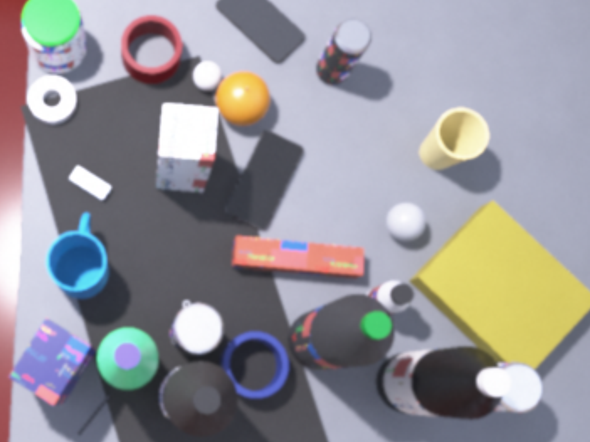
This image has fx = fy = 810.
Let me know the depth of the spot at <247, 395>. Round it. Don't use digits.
one hundred fifteen centimetres

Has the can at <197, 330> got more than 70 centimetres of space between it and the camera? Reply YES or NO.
YES

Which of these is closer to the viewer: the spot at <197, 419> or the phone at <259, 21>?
the spot at <197, 419>

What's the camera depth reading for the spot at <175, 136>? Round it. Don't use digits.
one hundred seven centimetres

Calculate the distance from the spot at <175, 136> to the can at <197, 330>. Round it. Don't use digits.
twenty-six centimetres

